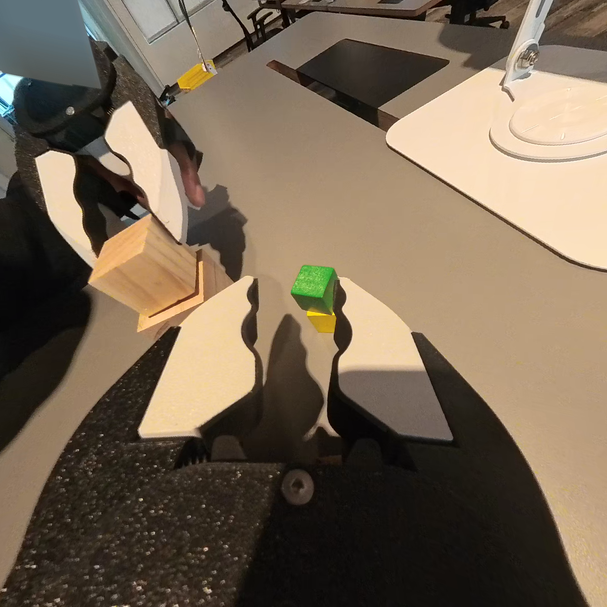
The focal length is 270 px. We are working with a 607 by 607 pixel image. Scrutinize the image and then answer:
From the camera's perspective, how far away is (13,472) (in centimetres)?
21.3

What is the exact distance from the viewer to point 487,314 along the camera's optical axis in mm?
154

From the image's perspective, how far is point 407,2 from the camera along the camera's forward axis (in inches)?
67.42

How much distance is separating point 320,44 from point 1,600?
2.200 feet

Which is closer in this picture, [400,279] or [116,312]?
[400,279]

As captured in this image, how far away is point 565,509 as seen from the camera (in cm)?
10.9

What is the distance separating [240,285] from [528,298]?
0.154 metres

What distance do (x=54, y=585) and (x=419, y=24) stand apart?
0.585 m

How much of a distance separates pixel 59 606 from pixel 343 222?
0.232 metres

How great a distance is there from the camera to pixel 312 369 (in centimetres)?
17.3

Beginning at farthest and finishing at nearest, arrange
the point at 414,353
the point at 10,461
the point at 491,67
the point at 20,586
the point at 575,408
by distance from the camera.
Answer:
the point at 491,67
the point at 10,461
the point at 575,408
the point at 414,353
the point at 20,586

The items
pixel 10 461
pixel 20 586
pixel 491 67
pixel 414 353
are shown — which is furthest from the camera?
pixel 491 67

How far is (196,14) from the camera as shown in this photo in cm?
471.1

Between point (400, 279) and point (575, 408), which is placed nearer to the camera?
point (575, 408)

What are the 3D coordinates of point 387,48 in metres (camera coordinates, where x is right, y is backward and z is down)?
(0.116, -0.373, -0.354)

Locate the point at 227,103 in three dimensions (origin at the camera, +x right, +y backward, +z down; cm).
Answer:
(-14.1, -48.8, -36.8)

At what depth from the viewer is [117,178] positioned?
8.13 inches

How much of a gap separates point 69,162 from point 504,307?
0.273 metres

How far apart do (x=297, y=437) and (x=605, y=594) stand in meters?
0.123

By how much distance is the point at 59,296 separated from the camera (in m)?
0.334

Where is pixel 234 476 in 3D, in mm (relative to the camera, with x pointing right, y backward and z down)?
(-13, -50, 32)

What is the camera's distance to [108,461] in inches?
2.16
